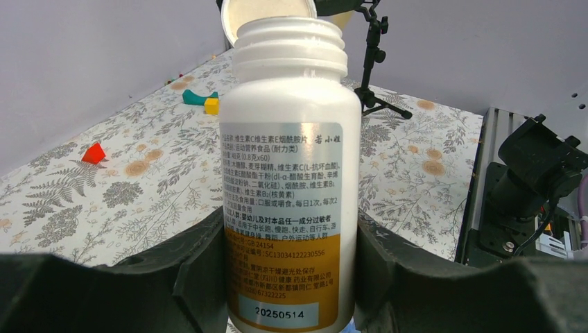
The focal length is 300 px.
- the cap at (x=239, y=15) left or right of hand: left
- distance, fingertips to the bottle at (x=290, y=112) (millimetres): 76
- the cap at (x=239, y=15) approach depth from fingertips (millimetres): 85
